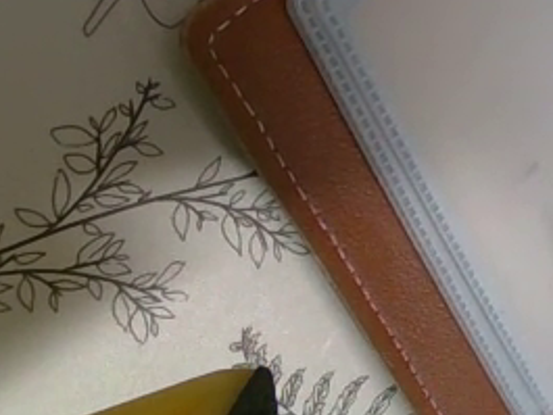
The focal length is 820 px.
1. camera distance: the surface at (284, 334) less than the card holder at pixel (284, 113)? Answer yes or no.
no
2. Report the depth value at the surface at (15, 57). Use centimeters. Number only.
9.8
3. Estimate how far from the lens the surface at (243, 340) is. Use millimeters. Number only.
125
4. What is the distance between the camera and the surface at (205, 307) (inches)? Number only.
4.8
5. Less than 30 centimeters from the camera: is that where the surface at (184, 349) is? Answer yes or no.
yes
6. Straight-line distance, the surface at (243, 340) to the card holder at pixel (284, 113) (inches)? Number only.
1.4
